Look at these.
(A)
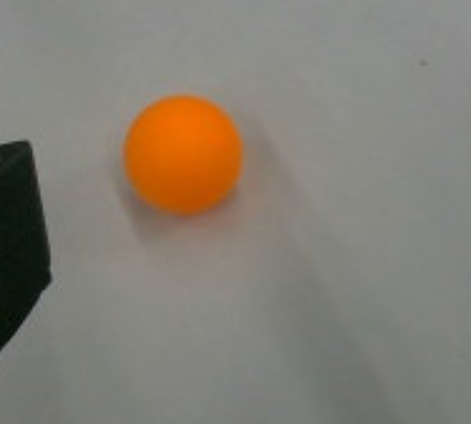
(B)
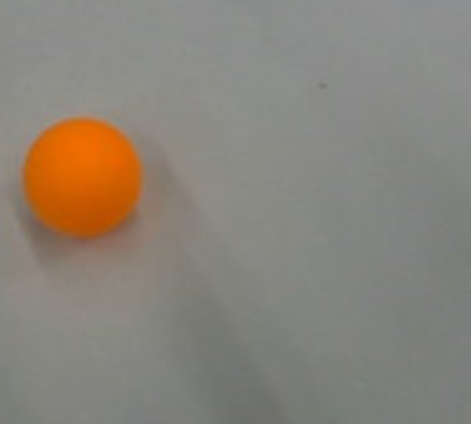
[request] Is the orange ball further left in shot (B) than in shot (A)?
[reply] yes
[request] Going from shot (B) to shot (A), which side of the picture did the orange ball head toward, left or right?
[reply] right
